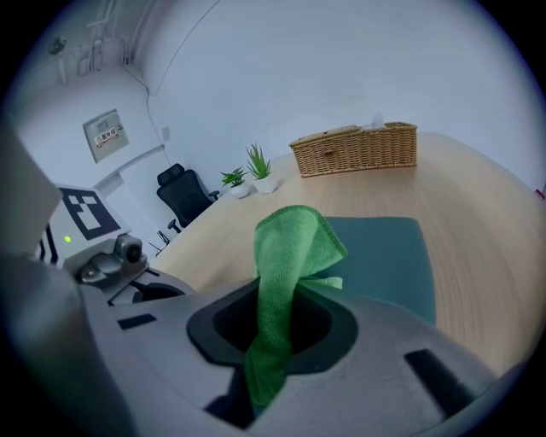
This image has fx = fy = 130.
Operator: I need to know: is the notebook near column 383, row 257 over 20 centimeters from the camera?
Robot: no
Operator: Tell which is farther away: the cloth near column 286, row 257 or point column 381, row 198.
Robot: point column 381, row 198
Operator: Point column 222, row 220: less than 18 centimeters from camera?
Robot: no
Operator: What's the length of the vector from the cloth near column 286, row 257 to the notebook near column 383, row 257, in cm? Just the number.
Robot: 9.8
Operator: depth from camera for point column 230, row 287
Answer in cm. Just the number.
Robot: 8.0
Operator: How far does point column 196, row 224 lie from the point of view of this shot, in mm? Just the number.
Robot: 370
